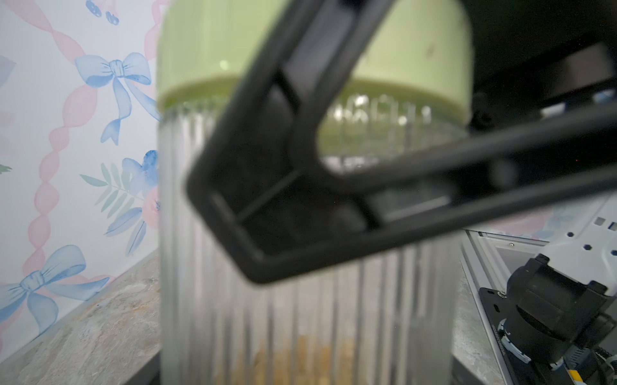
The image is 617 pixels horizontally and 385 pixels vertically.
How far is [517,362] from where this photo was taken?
31.5 centimetres

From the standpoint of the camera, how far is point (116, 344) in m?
0.354

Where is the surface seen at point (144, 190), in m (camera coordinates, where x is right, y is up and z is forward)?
(-0.399, 0.013, 0.538)

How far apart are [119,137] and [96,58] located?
5.63 inches

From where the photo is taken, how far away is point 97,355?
0.340 metres

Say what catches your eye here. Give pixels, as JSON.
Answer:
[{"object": "jar", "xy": [201, 300]}]

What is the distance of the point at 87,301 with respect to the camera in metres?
0.426

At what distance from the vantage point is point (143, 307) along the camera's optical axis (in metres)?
0.410

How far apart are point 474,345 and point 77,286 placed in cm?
74.1

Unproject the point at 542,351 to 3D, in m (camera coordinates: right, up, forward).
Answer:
(0.336, -0.204, 0.303)

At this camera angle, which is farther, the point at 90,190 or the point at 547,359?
the point at 90,190

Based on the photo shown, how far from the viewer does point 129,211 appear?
0.511 meters

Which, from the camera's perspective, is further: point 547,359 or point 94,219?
point 94,219

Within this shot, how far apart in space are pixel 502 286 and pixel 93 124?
0.879 m

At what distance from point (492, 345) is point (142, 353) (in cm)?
55.7

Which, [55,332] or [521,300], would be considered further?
[55,332]

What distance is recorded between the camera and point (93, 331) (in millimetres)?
373

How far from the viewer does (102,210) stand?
465 millimetres
